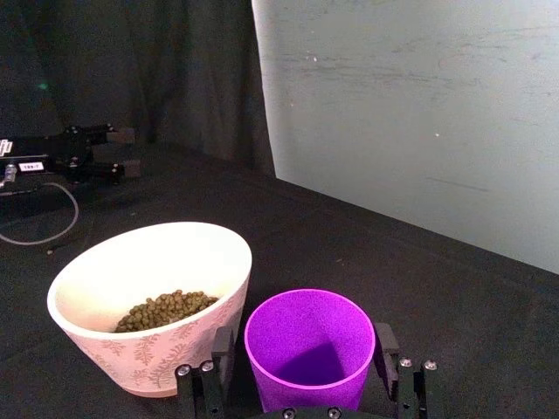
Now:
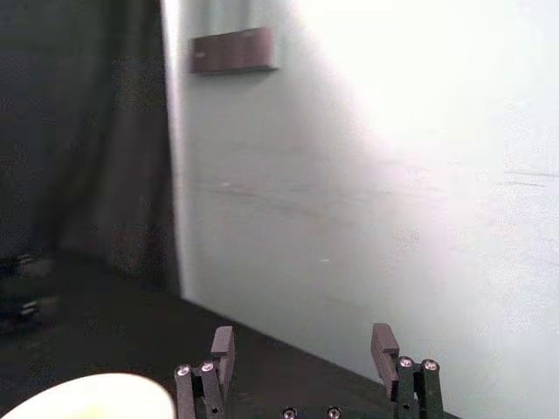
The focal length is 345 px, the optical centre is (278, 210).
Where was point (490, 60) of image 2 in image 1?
out of view
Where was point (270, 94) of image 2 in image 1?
out of view
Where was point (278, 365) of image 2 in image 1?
[374, 231]
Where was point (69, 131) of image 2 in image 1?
[149, 14]
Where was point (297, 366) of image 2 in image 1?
[397, 233]
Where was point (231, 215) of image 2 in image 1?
[323, 94]
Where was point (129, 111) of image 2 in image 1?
out of view
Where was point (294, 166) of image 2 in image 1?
[397, 18]
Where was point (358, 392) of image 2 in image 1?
[475, 260]
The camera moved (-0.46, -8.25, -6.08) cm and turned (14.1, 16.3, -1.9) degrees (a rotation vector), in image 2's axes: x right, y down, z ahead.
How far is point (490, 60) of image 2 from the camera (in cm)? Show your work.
Match in image 1: out of view, so can't triangulate
Depth by eye ≈ 57.8 cm
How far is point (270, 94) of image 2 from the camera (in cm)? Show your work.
Match in image 1: out of view, so can't triangulate
Depth by eye ≈ 82.6 cm
